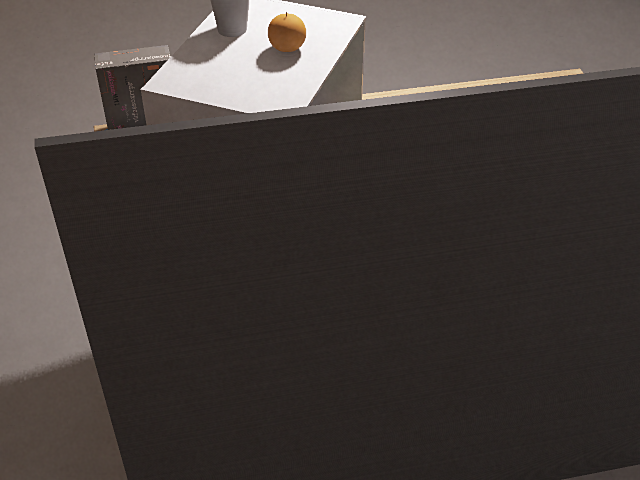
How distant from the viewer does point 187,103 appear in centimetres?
163.1

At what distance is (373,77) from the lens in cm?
354.9

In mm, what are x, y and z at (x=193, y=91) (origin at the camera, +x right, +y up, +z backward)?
(-242, 284, -1646)

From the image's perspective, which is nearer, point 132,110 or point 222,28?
point 222,28

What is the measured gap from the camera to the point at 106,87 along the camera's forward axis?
6.342 ft

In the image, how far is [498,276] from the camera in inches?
62.95

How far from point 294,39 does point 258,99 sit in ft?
0.545

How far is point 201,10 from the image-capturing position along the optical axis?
3.944 metres

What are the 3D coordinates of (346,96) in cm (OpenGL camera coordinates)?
(6.2, 33.4, -200.3)

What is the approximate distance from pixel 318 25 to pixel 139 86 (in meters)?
0.438

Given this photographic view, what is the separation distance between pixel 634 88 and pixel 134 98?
3.637 ft

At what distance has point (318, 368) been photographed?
1674 mm

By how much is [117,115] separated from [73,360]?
0.835 metres

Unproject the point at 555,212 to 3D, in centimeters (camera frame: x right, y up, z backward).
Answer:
(41.4, 4.8, -151.2)

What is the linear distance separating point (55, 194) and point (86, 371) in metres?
1.297

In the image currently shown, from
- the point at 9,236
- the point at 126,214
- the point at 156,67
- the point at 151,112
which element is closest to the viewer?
the point at 126,214

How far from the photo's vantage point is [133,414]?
5.415 ft

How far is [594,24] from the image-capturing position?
152.32 inches

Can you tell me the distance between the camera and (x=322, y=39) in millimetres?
1786

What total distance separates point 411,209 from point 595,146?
0.320 m

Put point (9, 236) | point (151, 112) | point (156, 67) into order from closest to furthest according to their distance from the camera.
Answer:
point (151, 112)
point (156, 67)
point (9, 236)

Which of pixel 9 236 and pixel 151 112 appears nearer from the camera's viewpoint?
pixel 151 112
